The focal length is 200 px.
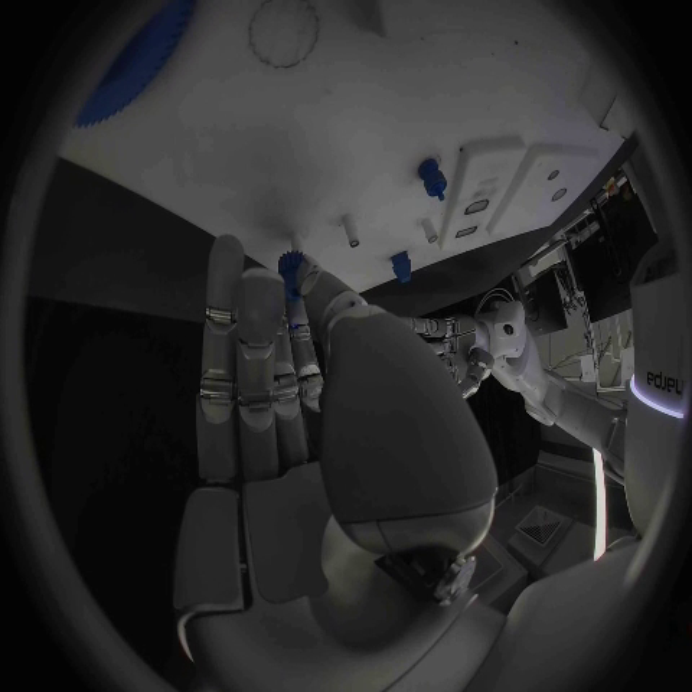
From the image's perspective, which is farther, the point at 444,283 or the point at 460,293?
the point at 460,293

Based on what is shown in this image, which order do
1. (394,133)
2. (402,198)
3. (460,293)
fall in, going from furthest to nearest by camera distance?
(460,293)
(402,198)
(394,133)

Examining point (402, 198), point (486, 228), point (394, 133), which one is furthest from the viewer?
point (486, 228)

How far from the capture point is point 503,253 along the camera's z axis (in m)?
0.27

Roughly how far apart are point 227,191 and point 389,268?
0.20m

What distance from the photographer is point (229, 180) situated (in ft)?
0.24

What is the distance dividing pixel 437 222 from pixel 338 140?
0.12m

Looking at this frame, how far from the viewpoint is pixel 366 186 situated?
106 mm

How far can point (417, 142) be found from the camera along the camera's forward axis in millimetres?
80

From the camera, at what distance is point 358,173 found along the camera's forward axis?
9.6 centimetres

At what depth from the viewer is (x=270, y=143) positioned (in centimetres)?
6.6

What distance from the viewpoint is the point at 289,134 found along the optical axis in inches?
2.56

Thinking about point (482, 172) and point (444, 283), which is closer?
point (482, 172)

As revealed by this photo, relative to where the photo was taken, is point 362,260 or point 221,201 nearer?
point 221,201

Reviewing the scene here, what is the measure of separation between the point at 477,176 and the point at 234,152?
5.90 inches

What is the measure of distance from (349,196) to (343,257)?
68 mm

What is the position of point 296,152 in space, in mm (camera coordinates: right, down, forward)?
(-22, -75, 74)

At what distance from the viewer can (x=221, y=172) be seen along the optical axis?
2.66 inches

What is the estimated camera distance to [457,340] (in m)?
0.27

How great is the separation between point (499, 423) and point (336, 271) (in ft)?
4.92

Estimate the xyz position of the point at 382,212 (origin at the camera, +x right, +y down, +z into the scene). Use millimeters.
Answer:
(32, -81, 133)

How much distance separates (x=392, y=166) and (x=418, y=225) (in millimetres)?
75

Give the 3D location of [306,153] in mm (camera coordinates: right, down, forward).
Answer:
(-17, -76, 77)
